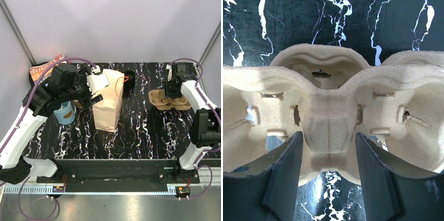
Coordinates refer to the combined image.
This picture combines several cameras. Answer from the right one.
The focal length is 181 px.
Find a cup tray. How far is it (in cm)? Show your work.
Pixel: (237, 106)
Endpoints: (330, 46), (330, 170)
Apparent size = 170 − 46 = 124 px
Physical size ≈ 10.8 cm
Distance from the camera = focal length × physical size ÷ apparent size = 181 × 10.8 ÷ 124 = 15.8 cm
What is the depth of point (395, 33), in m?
0.221
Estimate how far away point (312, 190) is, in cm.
30.5
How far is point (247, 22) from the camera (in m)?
0.213
